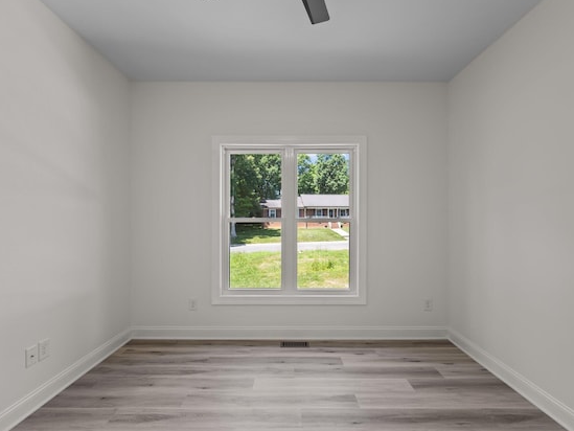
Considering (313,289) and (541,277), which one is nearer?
(541,277)

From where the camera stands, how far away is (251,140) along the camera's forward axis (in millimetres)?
4141

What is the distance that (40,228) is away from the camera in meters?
2.66

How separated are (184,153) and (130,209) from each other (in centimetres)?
77

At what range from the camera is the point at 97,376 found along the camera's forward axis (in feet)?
10.4

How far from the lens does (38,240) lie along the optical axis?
8.64 ft

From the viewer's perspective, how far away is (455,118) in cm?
400

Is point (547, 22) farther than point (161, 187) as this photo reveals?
No

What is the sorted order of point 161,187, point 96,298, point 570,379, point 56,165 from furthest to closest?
point 161,187 → point 96,298 → point 56,165 → point 570,379

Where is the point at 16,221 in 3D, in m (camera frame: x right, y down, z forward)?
(-1.57, 0.03, 2.42)

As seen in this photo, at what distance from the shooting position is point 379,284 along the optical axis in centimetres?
415

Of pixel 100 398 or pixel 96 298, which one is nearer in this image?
pixel 100 398

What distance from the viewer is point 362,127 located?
4151mm

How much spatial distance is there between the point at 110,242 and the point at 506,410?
10.7ft

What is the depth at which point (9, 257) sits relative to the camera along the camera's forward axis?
2.36 metres

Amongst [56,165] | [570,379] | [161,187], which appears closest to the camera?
[570,379]

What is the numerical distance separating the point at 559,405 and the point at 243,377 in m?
2.06

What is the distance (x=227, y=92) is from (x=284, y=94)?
1.86ft

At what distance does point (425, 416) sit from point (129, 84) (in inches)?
150

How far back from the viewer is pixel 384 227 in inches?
164

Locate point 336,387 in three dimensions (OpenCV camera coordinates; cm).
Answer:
(35, 121, 295)

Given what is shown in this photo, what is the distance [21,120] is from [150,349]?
7.37 feet

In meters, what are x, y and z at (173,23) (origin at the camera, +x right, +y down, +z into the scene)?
(-0.80, -1.35, 2.95)
